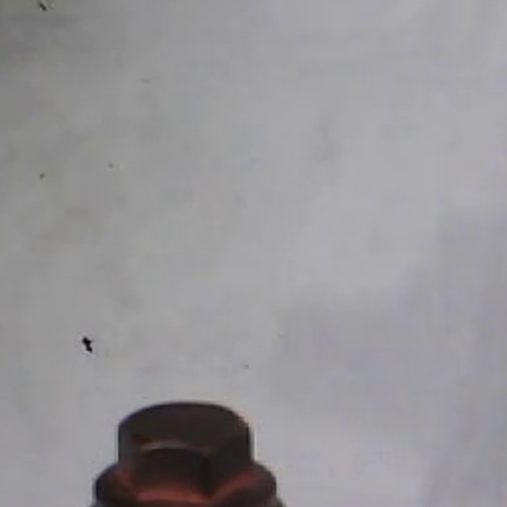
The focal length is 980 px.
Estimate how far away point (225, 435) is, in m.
0.105
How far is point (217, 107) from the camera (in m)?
0.239
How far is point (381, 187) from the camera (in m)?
0.230
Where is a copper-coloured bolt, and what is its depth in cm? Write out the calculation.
Position in the image: (189, 475)
Opposite edges: (100, 477), (253, 458)
Span in pixels = sqrt((253 - 100)^2 + (477 - 458)^2) = 154 px
True span: about 1.7 cm
Depth = focal length * true span / span in pixels = 980 * 1.7 / 154 = 10.8 cm
